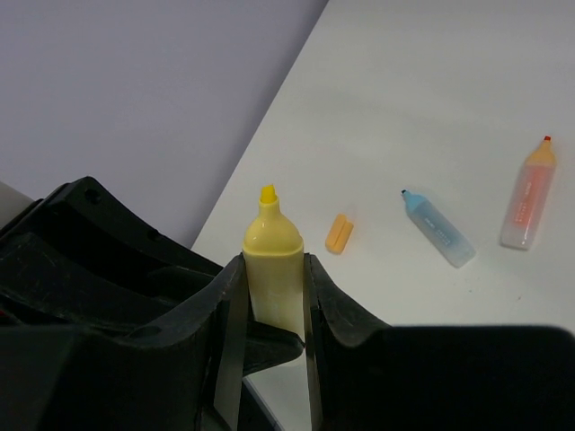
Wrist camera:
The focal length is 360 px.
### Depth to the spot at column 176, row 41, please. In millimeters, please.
Roughly 524 mm.

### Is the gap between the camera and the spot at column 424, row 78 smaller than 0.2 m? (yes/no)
No.

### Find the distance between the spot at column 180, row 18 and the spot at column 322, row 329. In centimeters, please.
Roughly 56.2 cm.

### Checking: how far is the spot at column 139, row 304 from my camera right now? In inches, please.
Roughly 5.4 in.

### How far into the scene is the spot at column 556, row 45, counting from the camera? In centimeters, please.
Roughly 33.8 cm.

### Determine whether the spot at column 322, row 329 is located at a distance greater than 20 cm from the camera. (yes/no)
No.

